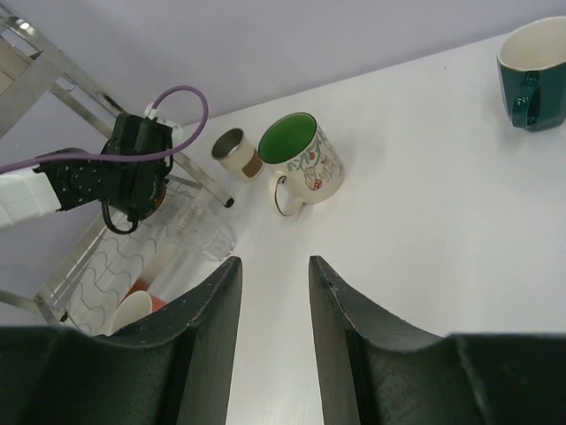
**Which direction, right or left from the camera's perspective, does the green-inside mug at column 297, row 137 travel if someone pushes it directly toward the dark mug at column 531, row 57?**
right

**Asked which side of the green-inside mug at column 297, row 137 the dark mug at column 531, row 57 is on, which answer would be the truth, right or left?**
right

